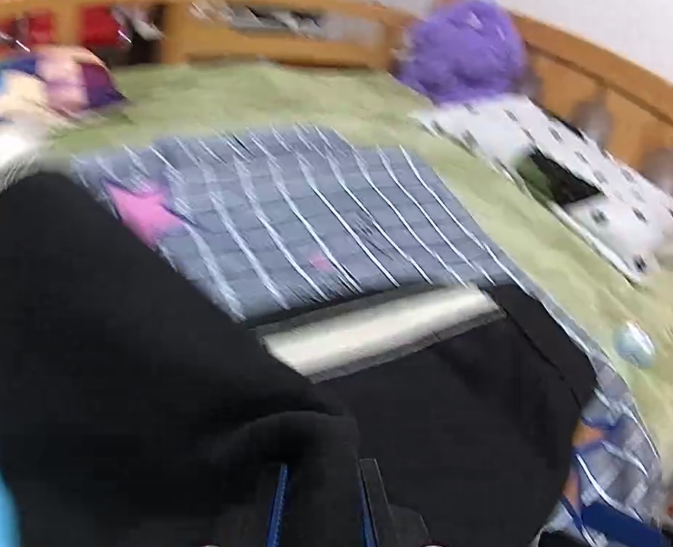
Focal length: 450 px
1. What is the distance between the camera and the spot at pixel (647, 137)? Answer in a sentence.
The spot at pixel (647, 137) lies at roughly 92.4 cm from the camera.
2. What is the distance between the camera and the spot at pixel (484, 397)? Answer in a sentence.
The spot at pixel (484, 397) lies at roughly 32.5 cm from the camera.
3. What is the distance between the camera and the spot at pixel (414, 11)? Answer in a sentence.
The spot at pixel (414, 11) lies at roughly 147.1 cm from the camera.
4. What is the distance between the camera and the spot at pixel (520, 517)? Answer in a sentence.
The spot at pixel (520, 517) lies at roughly 25.3 cm from the camera.
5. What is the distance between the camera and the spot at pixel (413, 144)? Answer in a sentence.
The spot at pixel (413, 144) lies at roughly 89.4 cm from the camera.
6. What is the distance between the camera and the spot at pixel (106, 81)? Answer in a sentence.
The spot at pixel (106, 81) lies at roughly 67.7 cm from the camera.
